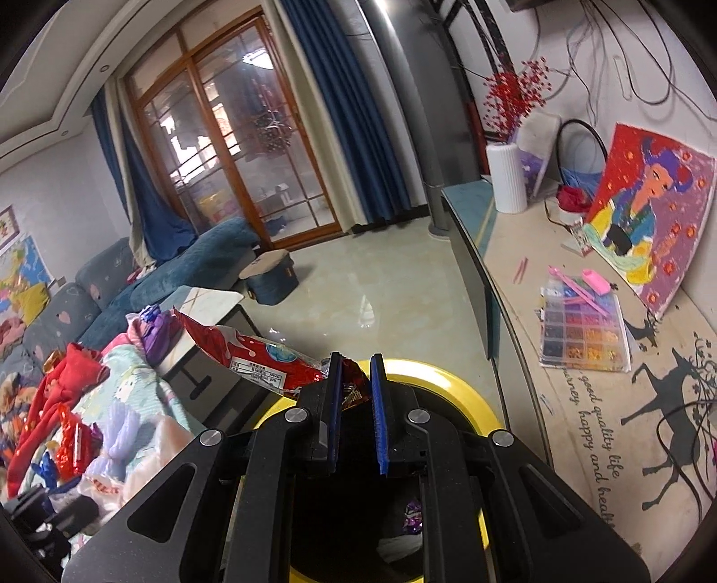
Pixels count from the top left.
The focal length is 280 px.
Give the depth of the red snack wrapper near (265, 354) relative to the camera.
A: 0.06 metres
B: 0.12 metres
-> B
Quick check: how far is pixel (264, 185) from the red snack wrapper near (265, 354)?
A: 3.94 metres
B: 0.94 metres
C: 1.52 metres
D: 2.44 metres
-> D
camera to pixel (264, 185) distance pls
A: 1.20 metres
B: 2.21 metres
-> B
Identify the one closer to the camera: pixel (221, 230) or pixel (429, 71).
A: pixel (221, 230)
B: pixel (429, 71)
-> B
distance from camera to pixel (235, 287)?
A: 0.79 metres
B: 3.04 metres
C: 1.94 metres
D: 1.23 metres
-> C
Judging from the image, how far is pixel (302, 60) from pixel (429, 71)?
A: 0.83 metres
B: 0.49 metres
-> A
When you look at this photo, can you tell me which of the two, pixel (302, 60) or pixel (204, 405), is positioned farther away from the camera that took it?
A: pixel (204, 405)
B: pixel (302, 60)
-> B
